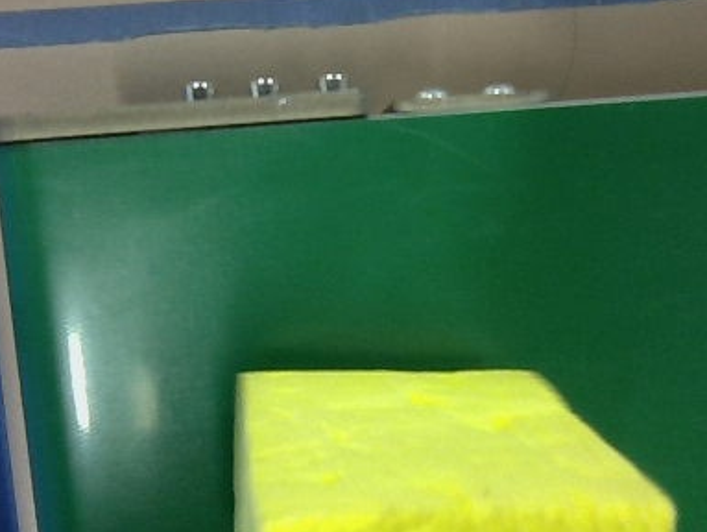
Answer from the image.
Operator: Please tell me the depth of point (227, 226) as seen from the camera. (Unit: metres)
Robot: 0.177 metres.
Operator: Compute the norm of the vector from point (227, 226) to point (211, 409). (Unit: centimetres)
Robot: 3.9 centimetres.
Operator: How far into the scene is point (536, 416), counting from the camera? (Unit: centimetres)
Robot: 15.8 centimetres.
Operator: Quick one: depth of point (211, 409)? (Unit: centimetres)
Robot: 18.1 centimetres.
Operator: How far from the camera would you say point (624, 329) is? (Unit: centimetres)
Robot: 18.2 centimetres.
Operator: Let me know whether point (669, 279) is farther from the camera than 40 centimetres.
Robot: No.
